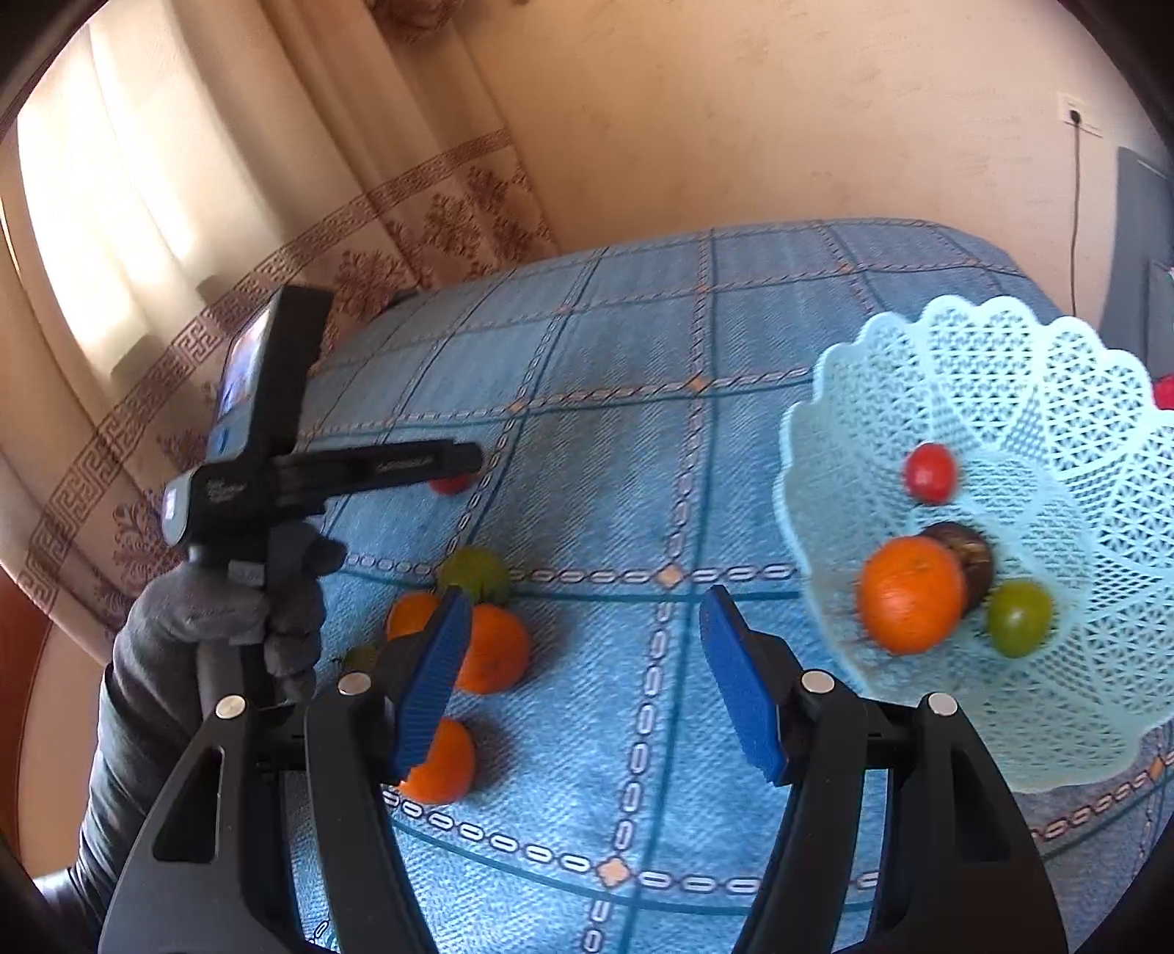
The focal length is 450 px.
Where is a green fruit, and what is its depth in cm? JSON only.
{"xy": [478, 573], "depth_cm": 20.0}
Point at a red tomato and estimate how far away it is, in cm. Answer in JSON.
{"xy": [930, 472], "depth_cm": 15.1}
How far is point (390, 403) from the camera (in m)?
0.381
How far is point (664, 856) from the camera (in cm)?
11.9
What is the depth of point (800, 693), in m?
0.070
